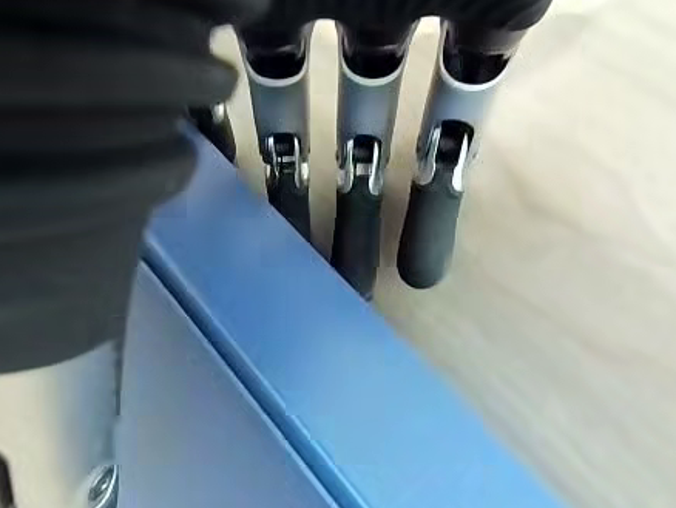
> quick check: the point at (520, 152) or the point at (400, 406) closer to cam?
the point at (400, 406)
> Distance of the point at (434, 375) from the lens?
10.3 cm
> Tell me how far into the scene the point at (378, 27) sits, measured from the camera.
9.7 cm
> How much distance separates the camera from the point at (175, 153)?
5.8 cm
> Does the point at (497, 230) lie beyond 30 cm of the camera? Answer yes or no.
no
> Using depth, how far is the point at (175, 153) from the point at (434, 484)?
7.4 cm
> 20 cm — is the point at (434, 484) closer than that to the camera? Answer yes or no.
yes
